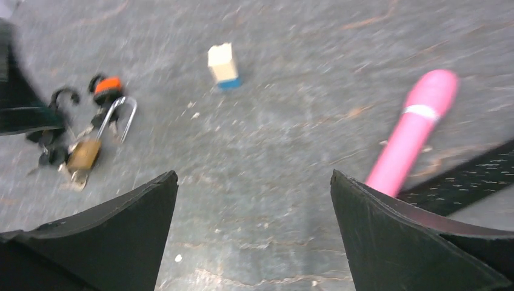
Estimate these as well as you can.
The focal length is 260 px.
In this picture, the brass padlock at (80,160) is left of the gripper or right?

left

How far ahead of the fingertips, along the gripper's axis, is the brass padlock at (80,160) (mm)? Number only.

141

